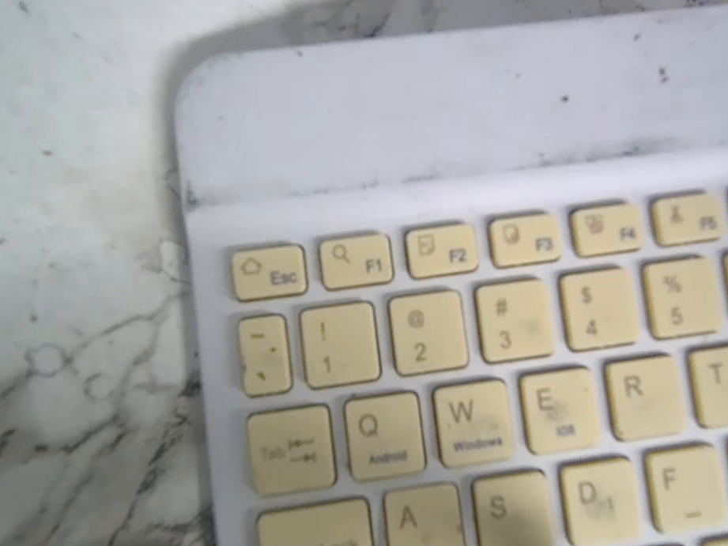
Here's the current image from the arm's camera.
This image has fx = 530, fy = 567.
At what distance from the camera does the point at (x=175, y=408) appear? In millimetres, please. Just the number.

91

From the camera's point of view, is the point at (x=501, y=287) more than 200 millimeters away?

no

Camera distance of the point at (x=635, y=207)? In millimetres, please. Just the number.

97

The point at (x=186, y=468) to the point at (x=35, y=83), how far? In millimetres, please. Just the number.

63

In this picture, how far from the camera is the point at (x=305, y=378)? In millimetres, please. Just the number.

86

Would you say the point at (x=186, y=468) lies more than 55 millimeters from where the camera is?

yes

